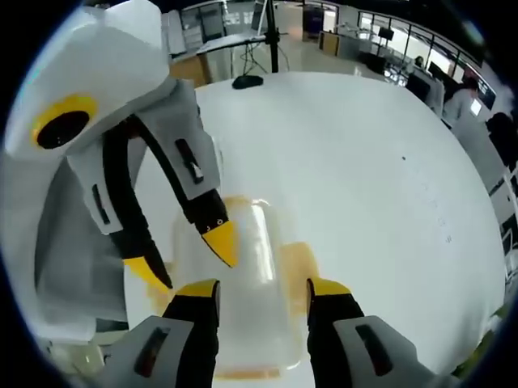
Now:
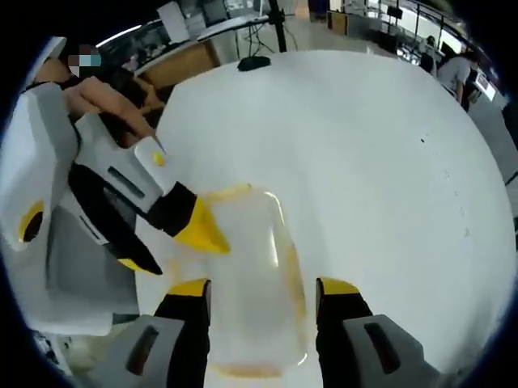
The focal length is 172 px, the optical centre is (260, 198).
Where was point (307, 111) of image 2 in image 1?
[298, 130]
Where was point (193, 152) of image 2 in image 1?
hidden
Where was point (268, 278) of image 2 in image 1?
[262, 284]
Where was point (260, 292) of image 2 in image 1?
[255, 297]
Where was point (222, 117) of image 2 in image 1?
[218, 132]
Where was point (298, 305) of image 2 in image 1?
[292, 309]
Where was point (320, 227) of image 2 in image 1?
[311, 235]
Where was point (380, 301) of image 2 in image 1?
[371, 303]
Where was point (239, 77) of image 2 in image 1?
[234, 94]
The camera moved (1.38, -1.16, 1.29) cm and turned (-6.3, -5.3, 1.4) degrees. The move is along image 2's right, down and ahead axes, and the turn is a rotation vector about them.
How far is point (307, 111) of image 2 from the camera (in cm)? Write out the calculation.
Match in image 1: (298, 130)
Lens distortion: too large to triangulate
Estimated depth ≈ 28.5 cm
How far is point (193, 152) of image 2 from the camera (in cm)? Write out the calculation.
Match in image 1: hidden, so can't triangulate
Estimated depth ≈ 29.2 cm
